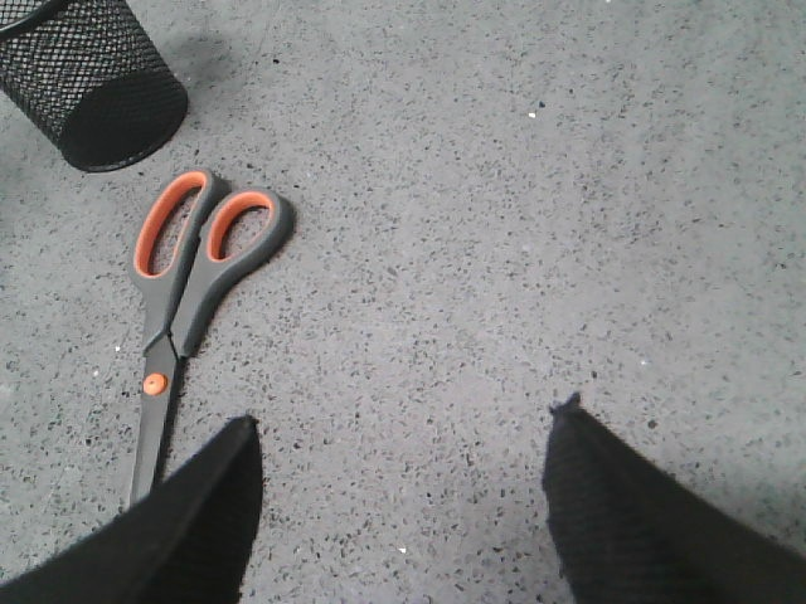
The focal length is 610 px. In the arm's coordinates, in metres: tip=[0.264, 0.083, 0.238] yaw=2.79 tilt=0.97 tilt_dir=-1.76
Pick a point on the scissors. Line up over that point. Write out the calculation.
Scissors: at (183, 295)
Where the gripper would land: (491, 569)
Gap right in the picture: about -0.133 m
Gap up in the picture: about 0.126 m
Picture right, in the arm's axes = (cos(yaw), sin(yaw)) = (cos(2.79), sin(2.79)) = (-0.939, 0.344)
Picture up, in the arm's axes = (-sin(yaw), cos(yaw)) = (-0.344, -0.939)
Move = gap right * picture right + gap up * picture up = -0.133 * (-0.939, 0.344) + 0.126 * (-0.344, -0.939) = (0.082, -0.164) m
Target = tip + move = (0.264, 0.083) + (0.082, -0.164) = (0.346, -0.081) m
Distance to move = sqrt(0.082^2 + (-0.164)^2) = 0.183 m
Lined up already (within 0.02 m)? 0.183 >= 0.02, so no
